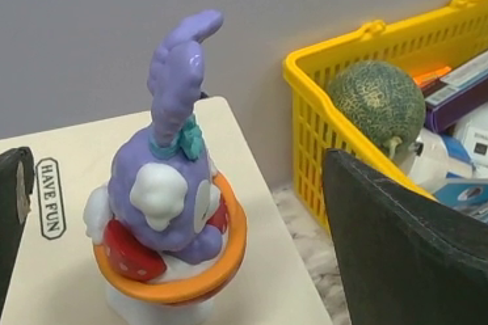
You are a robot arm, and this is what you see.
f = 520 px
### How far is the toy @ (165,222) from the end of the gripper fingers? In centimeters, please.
2.5 centimeters

